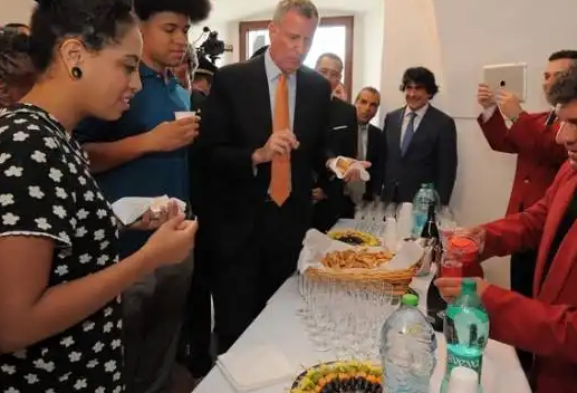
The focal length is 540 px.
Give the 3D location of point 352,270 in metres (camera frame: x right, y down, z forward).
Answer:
(0.22, 0.25, 1.84)

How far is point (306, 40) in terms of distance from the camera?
228 centimetres

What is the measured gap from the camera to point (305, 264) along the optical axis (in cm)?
193

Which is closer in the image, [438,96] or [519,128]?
[519,128]

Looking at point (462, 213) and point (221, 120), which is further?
point (462, 213)

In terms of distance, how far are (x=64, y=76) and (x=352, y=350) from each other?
1.02m

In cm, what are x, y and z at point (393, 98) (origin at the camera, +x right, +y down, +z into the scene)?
(119, -111, 601)

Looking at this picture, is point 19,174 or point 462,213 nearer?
point 19,174

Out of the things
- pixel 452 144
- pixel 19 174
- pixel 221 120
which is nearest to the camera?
pixel 19 174

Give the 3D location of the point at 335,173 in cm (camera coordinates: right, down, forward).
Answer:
(21, -10, 234)

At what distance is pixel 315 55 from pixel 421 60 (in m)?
2.85

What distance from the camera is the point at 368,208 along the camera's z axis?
9.99 ft

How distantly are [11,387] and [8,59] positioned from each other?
2.84 feet

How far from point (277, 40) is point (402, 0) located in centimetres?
389

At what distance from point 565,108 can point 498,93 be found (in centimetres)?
208

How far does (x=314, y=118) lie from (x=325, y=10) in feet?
20.2

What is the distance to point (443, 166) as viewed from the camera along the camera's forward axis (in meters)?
4.53

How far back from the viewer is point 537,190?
10.6 ft

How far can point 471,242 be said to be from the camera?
1.66 m

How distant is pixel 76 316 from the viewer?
1.10 metres

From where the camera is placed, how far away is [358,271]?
182cm

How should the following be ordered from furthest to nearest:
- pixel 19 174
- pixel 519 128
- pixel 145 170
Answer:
pixel 519 128, pixel 145 170, pixel 19 174

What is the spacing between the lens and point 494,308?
1.36m
